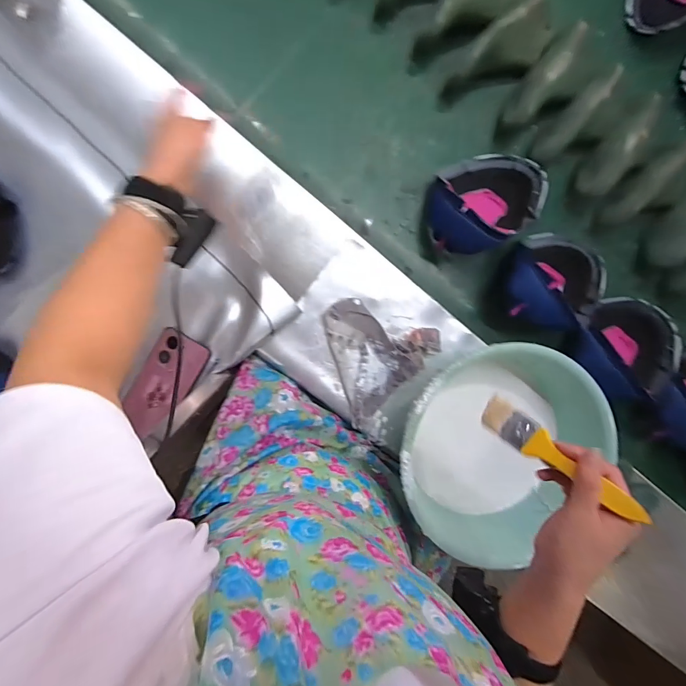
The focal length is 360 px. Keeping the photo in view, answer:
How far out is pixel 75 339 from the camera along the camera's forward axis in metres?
0.28

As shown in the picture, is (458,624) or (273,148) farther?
(273,148)

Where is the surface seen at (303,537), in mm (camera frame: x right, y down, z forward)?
(-28, 138, 256)

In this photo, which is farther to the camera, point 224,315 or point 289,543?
point 224,315

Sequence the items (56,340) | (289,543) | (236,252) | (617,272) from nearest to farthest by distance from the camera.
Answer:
(289,543), (56,340), (236,252), (617,272)

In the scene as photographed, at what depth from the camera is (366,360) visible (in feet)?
1.92

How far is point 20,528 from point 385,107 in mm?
679

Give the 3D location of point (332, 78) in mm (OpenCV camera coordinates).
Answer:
(-18, -438, 600)

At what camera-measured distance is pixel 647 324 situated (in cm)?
62.9

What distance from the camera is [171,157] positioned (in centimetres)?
36.2

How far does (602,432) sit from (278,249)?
544mm

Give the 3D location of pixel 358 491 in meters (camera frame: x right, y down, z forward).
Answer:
(0.021, 0.191, 0.466)

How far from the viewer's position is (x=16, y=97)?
497 millimetres

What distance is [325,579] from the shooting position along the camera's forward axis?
22.1 centimetres

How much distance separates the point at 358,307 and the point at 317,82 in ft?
1.25

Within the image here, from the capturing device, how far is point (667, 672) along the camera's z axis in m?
0.66

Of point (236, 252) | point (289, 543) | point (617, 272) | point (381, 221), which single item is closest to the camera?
point (289, 543)

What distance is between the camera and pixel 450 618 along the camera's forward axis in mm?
257

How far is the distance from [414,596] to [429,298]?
0.43 m

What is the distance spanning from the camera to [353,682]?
164 mm

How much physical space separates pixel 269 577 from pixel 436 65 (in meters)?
0.72

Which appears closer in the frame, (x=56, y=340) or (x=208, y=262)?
(x=56, y=340)

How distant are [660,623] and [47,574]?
3.679 ft
